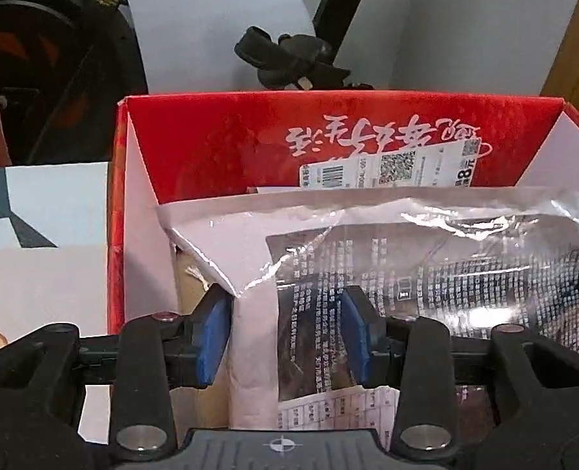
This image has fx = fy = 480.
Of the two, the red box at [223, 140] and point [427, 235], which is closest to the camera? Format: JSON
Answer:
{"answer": "point [427, 235]"}
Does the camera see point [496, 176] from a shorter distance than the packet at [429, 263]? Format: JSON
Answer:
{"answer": false}
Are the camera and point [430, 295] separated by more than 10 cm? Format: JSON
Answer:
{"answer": true}
